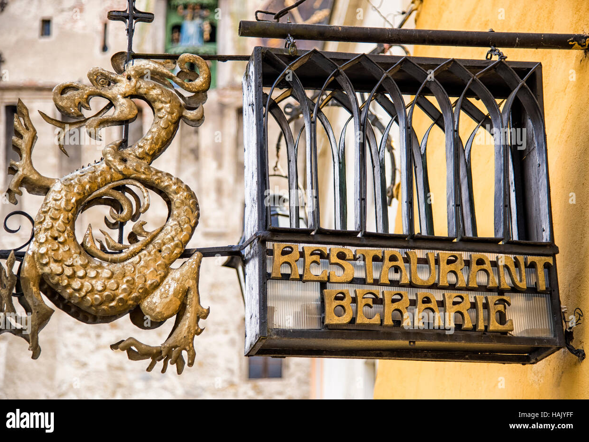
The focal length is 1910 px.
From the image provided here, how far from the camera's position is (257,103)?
7.66m

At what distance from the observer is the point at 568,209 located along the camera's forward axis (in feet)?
27.1

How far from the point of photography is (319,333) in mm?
7067

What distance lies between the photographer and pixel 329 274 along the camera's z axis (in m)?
7.18

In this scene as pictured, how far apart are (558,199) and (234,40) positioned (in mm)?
25741

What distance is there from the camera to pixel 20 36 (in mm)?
35018

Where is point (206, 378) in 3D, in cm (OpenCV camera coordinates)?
(-146, 260, 3156)

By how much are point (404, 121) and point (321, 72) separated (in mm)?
539

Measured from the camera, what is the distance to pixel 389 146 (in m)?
14.1

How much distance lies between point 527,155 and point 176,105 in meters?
1.53

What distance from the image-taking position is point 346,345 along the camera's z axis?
7.41 m

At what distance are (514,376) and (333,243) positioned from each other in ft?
7.11

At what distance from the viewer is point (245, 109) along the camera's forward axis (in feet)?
26.6

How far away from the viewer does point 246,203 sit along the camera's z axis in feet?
25.8

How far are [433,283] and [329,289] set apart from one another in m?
0.42

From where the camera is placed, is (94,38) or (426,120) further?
(94,38)

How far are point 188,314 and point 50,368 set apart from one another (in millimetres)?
24694

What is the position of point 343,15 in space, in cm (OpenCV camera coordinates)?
(50, -209, 1949)

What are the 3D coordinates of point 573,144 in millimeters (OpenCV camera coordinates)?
(1210, -332, 8292)

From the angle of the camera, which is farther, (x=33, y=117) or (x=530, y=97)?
(x=33, y=117)

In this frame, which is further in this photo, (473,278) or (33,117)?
(33,117)

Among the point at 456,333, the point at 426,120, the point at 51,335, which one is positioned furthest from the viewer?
the point at 51,335

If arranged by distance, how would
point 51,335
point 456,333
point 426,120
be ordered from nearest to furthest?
point 456,333
point 426,120
point 51,335
